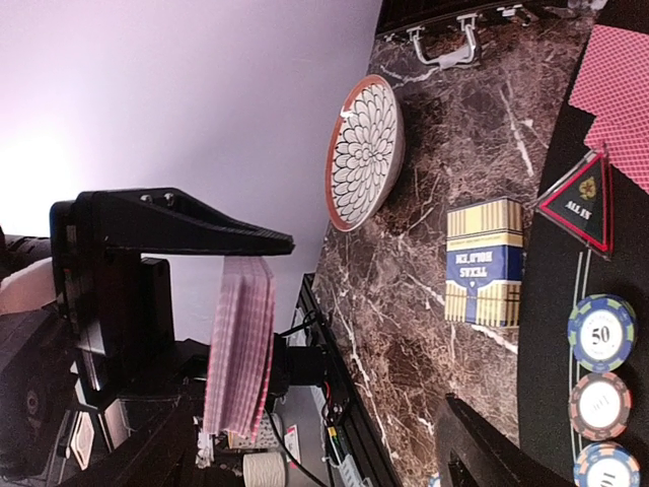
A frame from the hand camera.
(1) The surface at (431, 102) — depth? Roughly is fine.
Solution: 0.34m
(2) quick check: the surface at (55, 37) or the surface at (512, 393) closer to cam?
Solution: the surface at (512, 393)
(3) The surface at (560, 58) is less than 0.13m from camera, true? Yes or no?
Solution: no
(4) If I drew a straight line from the surface at (55, 37) to the surface at (237, 269), how long would it be? Roughly is fine.
Solution: 0.60m
